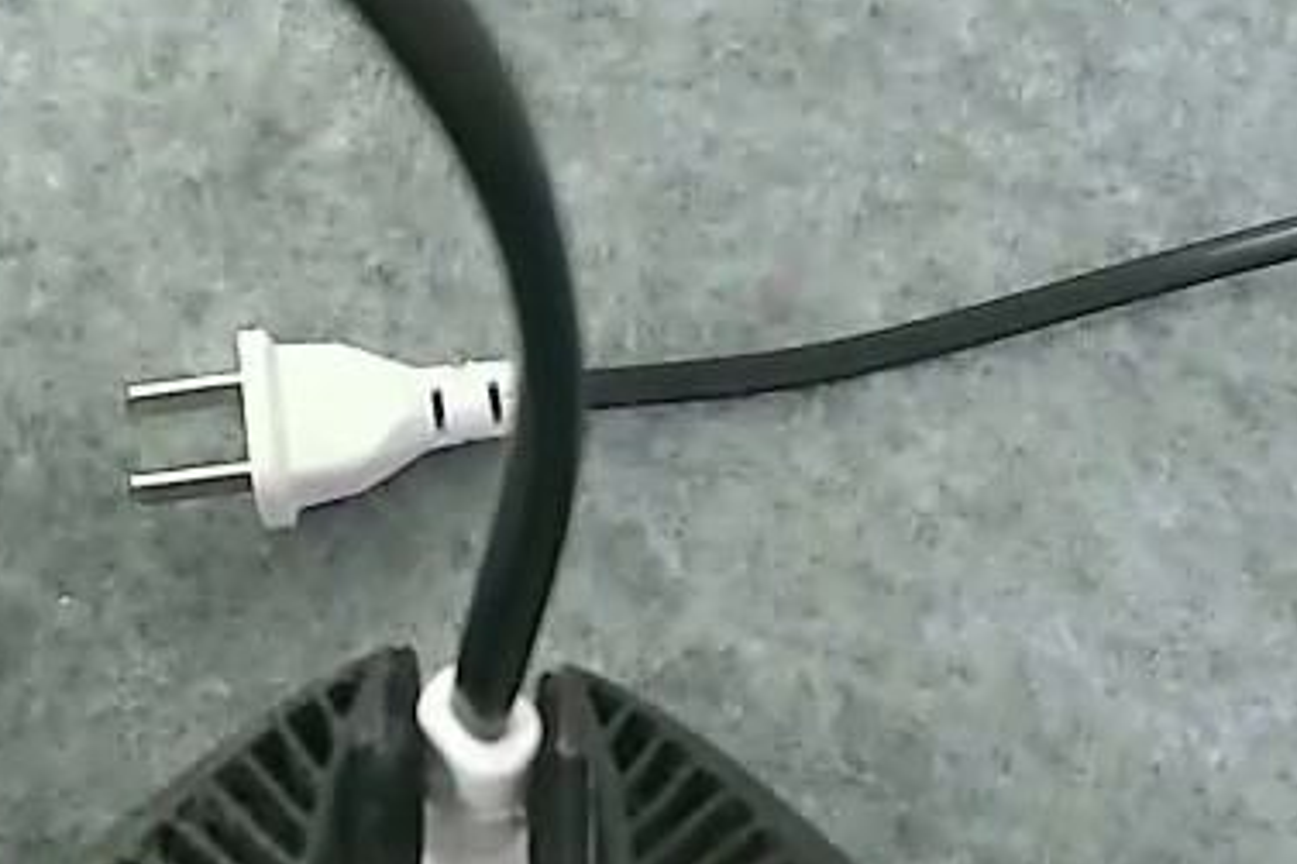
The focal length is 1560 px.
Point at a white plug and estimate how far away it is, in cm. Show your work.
Position in the image: (335, 414)
Opposite edges: (307, 509), (328, 345)
Span in pixels = √((328 − 307)² + (509 − 345)²) = 165 px
Physical span ≈ 2.3 cm
Distance from the camera = focal length × physical span / span in pixels = 1560 × 2.3 / 165 = 21.7 cm
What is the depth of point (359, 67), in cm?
25.6
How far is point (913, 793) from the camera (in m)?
0.20
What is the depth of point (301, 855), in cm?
10.6
